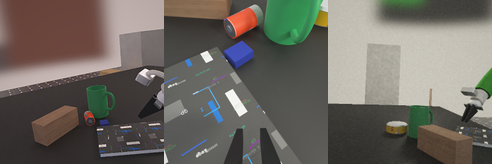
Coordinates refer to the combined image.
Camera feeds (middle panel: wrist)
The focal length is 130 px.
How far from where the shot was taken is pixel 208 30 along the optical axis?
23.8cm

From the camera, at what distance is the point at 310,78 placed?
0.189 metres

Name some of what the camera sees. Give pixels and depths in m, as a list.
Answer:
- mug (290,20): 0.183 m
- book (202,115): 0.151 m
- battery (243,21): 0.208 m
- block (238,54): 0.190 m

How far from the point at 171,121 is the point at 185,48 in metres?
0.119

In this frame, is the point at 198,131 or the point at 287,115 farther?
the point at 287,115

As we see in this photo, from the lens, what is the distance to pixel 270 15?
0.198 m

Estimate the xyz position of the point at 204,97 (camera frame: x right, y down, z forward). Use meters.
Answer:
(-0.050, 0.019, 0.161)

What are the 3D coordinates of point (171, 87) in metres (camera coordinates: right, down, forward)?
(-0.093, 0.007, 0.167)

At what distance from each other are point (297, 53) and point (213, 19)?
167 mm

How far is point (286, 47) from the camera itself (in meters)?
0.218

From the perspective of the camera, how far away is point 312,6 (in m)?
0.135

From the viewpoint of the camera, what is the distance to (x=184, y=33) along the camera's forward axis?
0.767 ft

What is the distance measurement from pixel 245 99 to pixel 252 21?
0.132m

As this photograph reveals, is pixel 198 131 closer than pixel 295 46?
Yes

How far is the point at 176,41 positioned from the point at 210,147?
0.178 metres

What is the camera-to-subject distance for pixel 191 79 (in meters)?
0.173

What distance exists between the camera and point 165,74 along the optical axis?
0.177 meters
